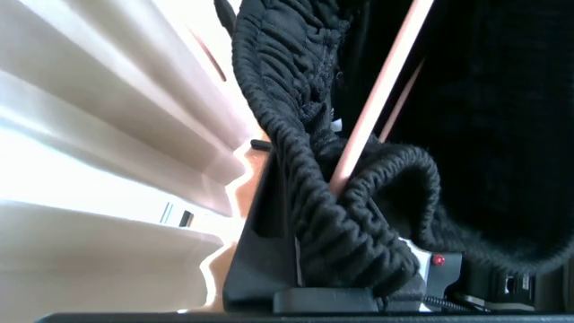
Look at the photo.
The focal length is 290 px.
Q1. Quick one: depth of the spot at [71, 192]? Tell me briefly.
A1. Somewhere near 21.0 in.

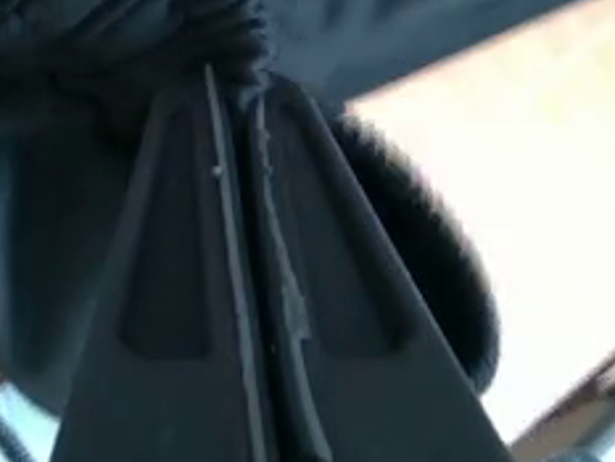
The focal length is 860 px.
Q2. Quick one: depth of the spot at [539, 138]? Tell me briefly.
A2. Somewhere near 60.4 in.

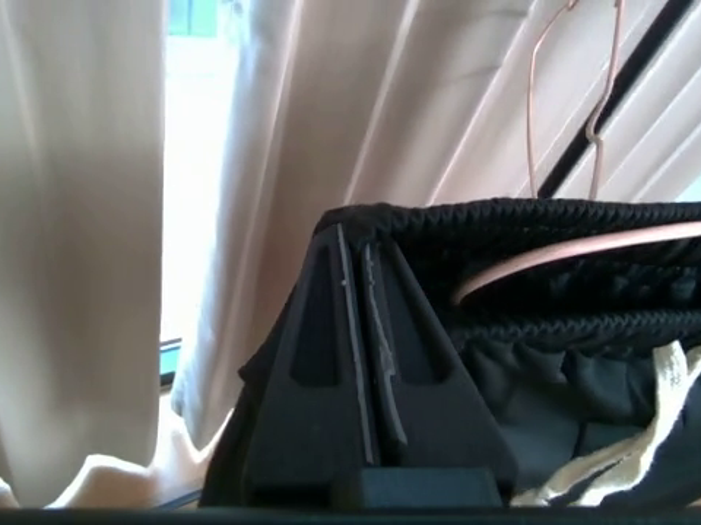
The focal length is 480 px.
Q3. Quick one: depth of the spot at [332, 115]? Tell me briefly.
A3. Somewhere near 23.4 in.

